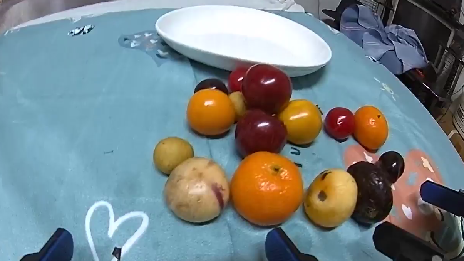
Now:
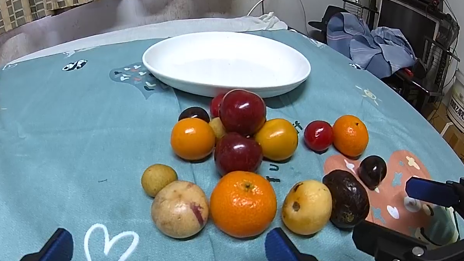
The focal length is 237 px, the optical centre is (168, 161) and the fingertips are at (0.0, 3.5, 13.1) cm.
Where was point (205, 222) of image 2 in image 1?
[225, 206]
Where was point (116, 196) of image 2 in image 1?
[123, 170]
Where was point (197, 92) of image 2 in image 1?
[214, 64]
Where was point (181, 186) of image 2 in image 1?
[202, 164]
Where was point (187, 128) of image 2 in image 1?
[207, 100]
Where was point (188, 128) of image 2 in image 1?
[207, 100]
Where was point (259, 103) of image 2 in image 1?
[285, 80]
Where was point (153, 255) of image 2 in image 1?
[164, 240]
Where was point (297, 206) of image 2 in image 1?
[323, 196]
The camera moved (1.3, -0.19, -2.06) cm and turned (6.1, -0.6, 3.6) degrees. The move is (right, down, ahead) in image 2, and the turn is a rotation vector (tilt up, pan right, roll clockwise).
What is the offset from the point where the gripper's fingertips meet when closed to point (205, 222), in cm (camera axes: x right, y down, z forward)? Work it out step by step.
Same point in image 1: (225, 206)
Lens distortion: small
Corrected for the turn = (225, 206) rotated by (-6.1, 0.6, -3.6) degrees = (233, 229)
Disparity in x = 233 - 205 = 28 px
Pixels from centre = 233 - 168 = 65 px
Depth = (focal length * move right - pixels from centre * move ahead) / disparity = (237 * 1.3 - 65 * (-2.06)) / 28 = (308.1 - (-133.9)) / 28 = 442 / 28 = 15.8 cm
Right of the camera ≈ 2.6 cm
Down from the camera ≈ 4.2 cm
Offset = (right, down, depth) - fingertips = (2.6, 4.2, 15.8) - (0.0, 3.5, 13.1) = (2.6, 0.7, 2.7) cm
If I closed now, would that point be between the fingertips? no
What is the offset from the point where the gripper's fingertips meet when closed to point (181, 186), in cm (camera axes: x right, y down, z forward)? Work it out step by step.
Same point in image 1: (202, 164)
Lens distortion: small
Corrected for the turn = (202, 164) rotated by (-6.1, 0.6, -3.6) degrees = (206, 187)
Disparity in x = 206 - 181 = 25 px
Pixels from centre = 206 - 168 = 38 px
Depth = (focal length * move right - pixels from centre * move ahead) / disparity = (237 * 1.3 - 38 * (-2.06)) / 25 = (308.1 - (-78.28)) / 25 = 386.38 / 25 = 15.5 cm
Right of the camera = (x - centre x) * depth / focal length = (181 - 168) * 15.5 / 237 = 0.9 cm
Down from the camera = (y - centre y) * depth / focal length = (186 - 161) * 15.5 / 237 = 1.6 cm
Offset = (right, down, depth) - fingertips = (0.9, 1.6, 15.5) - (0.0, 3.5, 13.1) = (0.9, -1.9, 2.4) cm
If I closed now, would that point be between the fingertips? no
